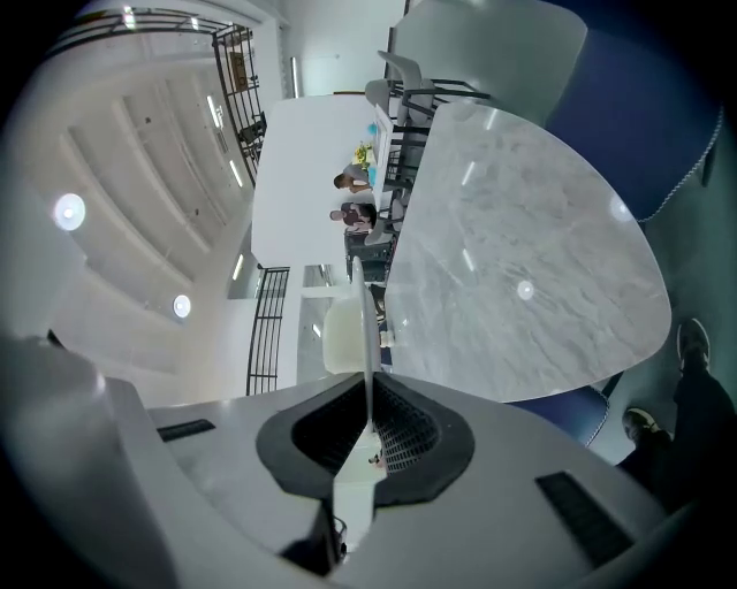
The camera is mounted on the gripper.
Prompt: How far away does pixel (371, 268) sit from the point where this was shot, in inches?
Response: 161.8 inches.

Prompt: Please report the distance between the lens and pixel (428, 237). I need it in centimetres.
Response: 49.5 centimetres.

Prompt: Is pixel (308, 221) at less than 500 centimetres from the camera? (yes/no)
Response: Yes.

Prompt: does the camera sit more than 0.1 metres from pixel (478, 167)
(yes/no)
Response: Yes.

